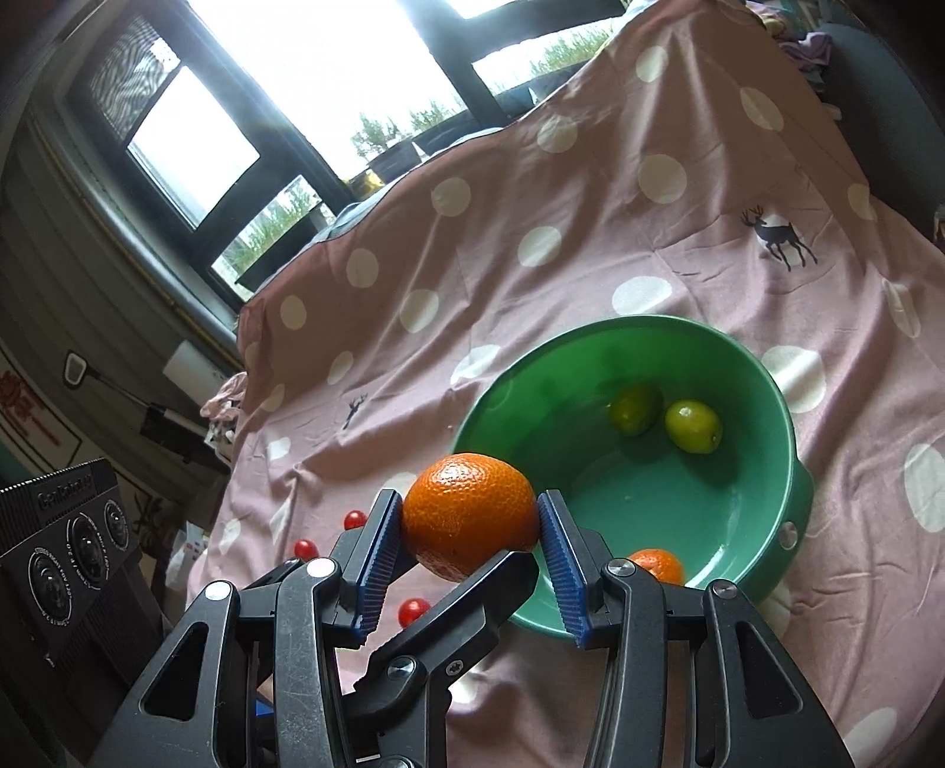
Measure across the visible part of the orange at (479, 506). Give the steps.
Physical size: about 4.4 cm
Opposite edges: (403, 541), (530, 484)
Size in the image = sqrt((530 - 403)^2 + (541 - 484)^2) = 139 px
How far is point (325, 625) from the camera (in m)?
0.063
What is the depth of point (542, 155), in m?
0.444
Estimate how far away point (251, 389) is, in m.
0.707
